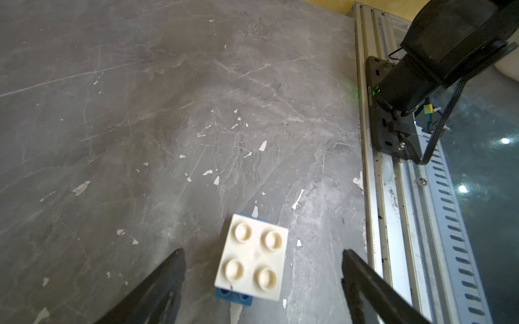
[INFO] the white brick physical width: 3 cm.
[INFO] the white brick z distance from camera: 9 cm.
